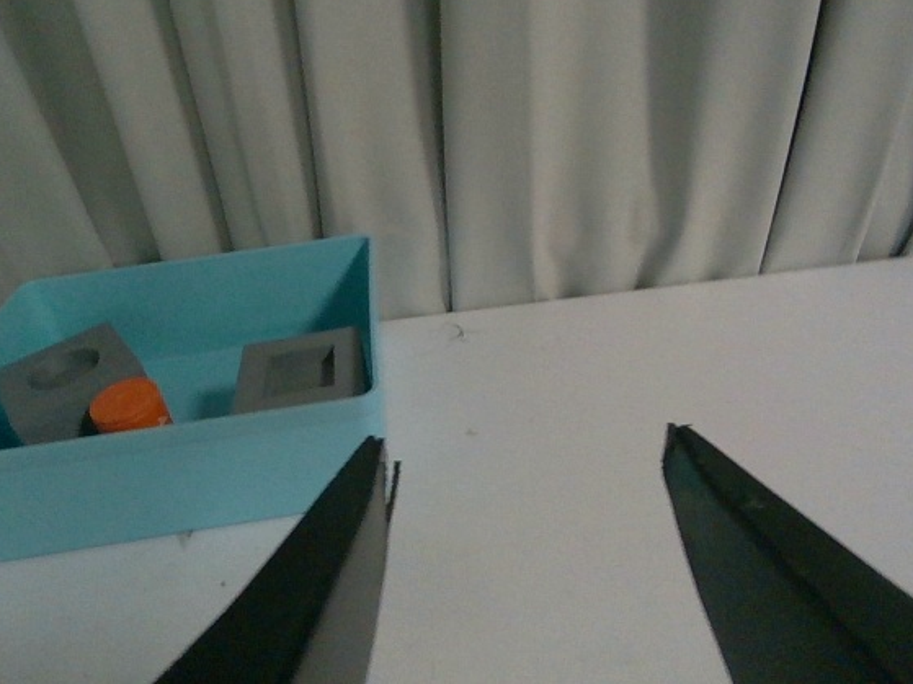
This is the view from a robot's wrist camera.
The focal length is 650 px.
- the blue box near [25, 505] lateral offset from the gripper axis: left by 29 cm
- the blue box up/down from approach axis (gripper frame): down by 26 cm
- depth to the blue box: 43 cm
